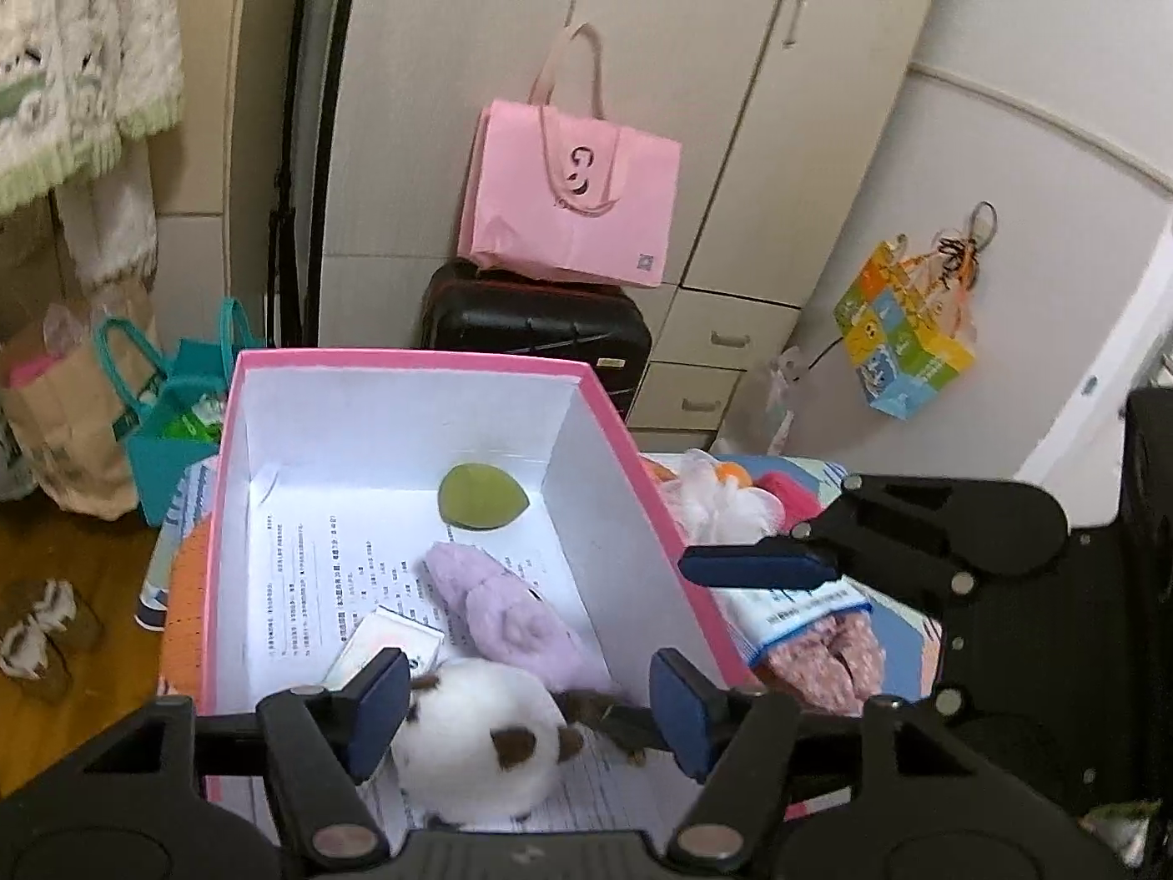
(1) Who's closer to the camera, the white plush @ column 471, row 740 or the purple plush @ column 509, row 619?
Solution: white plush
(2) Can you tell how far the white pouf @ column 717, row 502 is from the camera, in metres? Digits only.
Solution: 0.412
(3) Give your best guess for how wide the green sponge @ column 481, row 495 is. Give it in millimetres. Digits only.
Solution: 59
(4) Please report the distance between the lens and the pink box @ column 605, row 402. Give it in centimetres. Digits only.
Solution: 34.6
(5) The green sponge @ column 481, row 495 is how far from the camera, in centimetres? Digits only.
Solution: 38.8
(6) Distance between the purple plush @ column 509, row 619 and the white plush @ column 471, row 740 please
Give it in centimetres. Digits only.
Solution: 6.6
